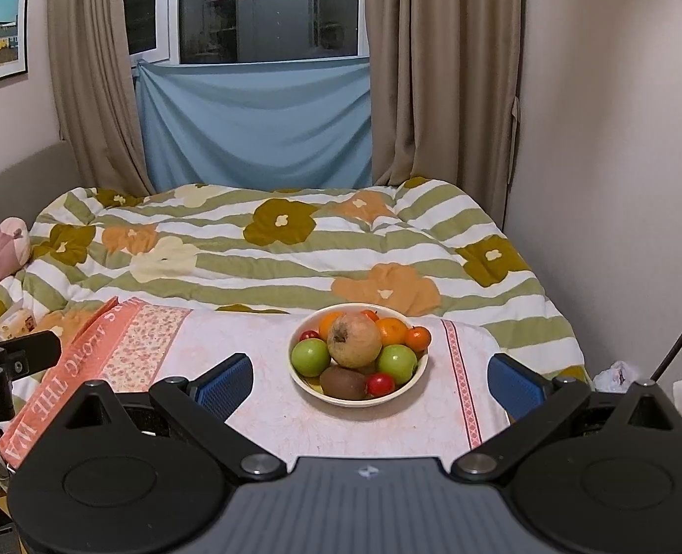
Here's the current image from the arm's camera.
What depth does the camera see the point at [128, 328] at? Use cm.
I'd estimate 58.6 centimetres.
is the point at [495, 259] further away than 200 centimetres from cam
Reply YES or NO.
NO
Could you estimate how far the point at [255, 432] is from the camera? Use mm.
428 millimetres.
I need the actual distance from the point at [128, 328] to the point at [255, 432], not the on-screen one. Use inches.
The distance is about 13.2 inches.
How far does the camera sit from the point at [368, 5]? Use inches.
Close to 44.9 inches.
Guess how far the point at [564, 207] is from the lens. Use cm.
That's 108.5 centimetres.
